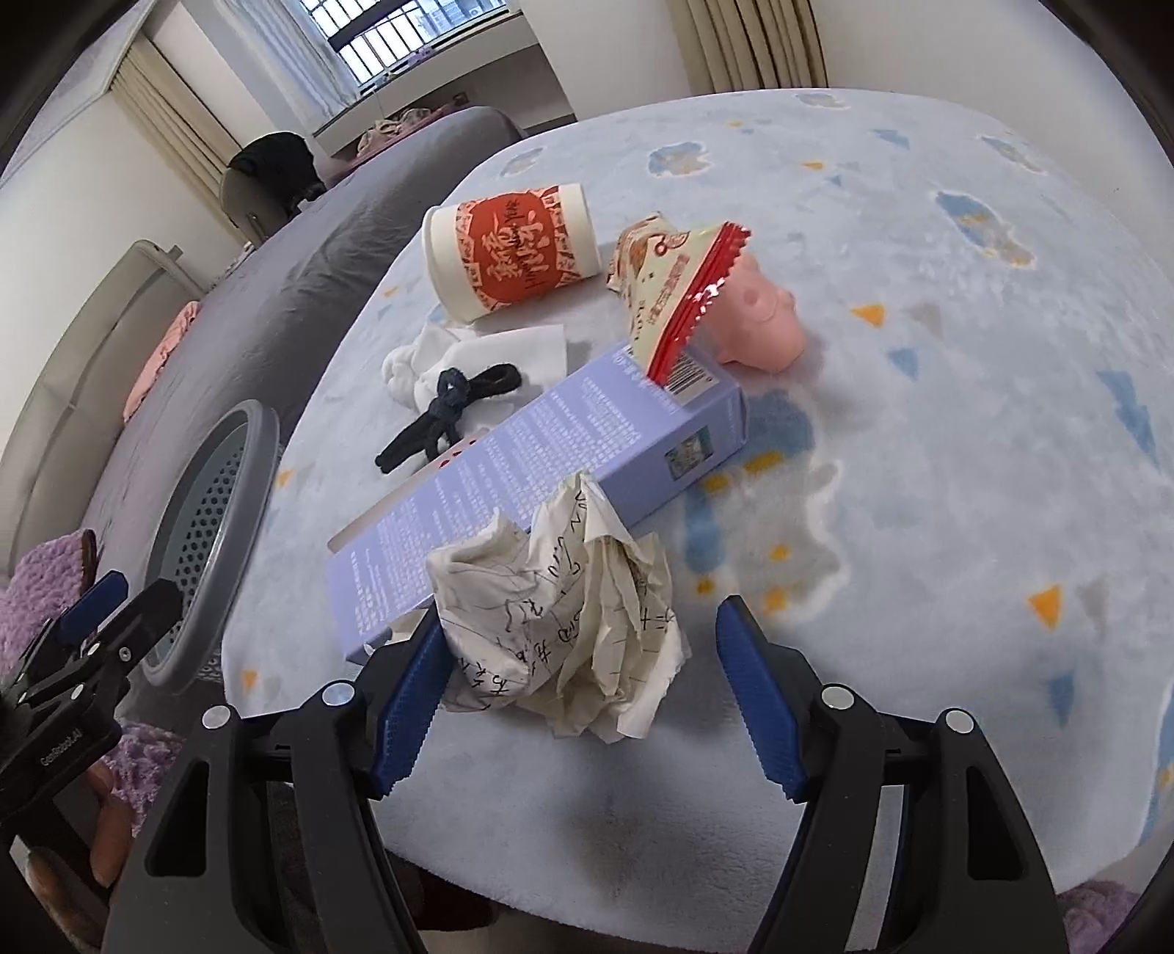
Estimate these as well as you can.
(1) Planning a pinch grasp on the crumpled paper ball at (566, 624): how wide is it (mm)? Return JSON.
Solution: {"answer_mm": 58}
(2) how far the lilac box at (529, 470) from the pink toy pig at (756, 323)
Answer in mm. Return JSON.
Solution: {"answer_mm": 93}
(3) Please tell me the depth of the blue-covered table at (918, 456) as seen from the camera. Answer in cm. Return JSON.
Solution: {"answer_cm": 12}
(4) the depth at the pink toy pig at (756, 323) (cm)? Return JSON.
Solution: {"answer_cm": 14}
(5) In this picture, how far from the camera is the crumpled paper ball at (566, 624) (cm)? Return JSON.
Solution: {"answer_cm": 11}
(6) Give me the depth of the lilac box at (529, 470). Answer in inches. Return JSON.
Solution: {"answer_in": 5}
